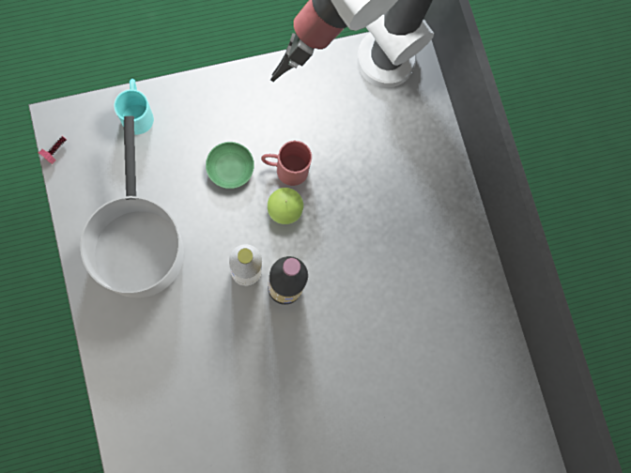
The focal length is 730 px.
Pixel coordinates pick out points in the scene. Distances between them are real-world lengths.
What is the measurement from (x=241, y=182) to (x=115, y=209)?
0.919ft

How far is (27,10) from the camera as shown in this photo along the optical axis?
2.657m

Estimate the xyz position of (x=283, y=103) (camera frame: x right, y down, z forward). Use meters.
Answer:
(-0.075, -0.307, 1.686)

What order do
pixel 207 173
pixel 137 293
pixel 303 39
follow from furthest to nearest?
pixel 207 173, pixel 137 293, pixel 303 39

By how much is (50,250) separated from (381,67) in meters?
1.410

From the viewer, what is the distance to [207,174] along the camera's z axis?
1608 millimetres

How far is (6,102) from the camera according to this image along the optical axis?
258.3 cm

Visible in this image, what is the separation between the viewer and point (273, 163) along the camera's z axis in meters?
1.626

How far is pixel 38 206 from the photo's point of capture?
252.1 cm

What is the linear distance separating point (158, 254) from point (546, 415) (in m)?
0.913

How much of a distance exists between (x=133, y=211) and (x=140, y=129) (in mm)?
184

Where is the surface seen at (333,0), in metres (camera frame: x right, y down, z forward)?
(0.029, -0.371, 1.148)

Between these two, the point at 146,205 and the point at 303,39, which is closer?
the point at 303,39

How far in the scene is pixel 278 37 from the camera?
271.6 centimetres

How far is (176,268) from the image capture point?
1.523 meters

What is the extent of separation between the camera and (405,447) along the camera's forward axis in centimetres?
155.8

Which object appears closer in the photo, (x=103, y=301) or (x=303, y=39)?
(x=303, y=39)
